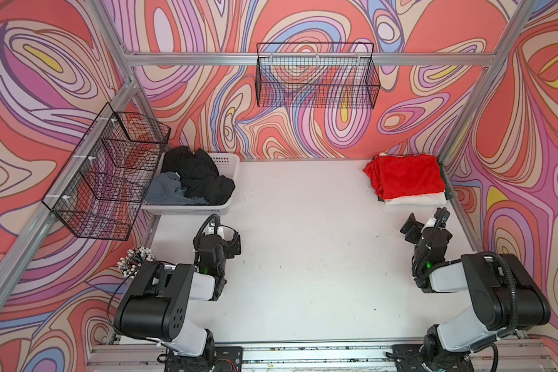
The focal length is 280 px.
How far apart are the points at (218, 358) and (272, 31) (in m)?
0.967
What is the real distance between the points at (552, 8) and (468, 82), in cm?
28.8
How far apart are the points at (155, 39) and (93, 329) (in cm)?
87.8
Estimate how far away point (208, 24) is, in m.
0.874
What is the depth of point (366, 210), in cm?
108.7
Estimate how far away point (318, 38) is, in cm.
91.6
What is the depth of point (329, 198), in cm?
111.0
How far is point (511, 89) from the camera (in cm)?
87.4
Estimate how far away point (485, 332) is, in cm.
50.7
